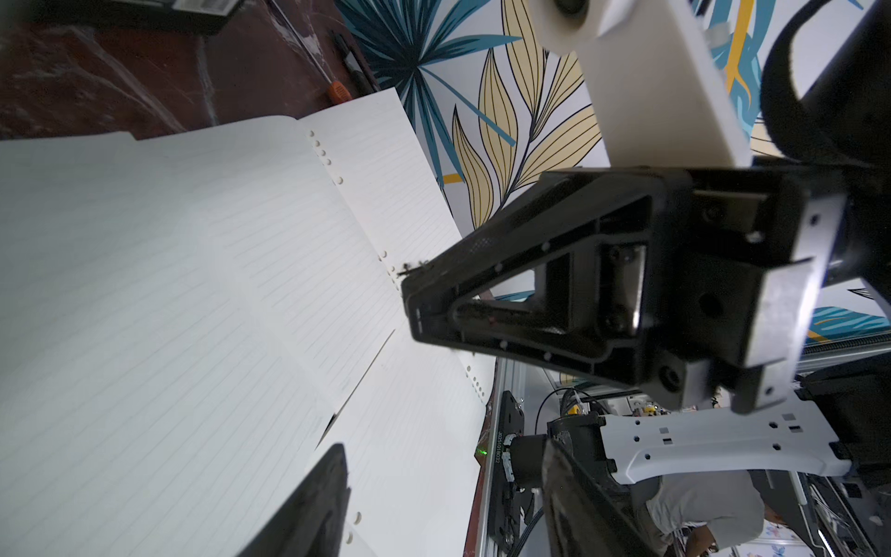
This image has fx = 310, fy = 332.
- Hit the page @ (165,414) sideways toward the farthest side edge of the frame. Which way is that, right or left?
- right
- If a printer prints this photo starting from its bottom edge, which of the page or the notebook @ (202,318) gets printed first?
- the page
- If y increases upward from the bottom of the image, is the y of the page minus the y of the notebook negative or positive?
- negative
